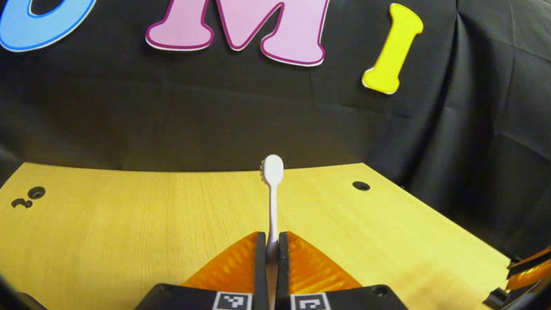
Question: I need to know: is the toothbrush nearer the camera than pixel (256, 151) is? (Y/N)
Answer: Y

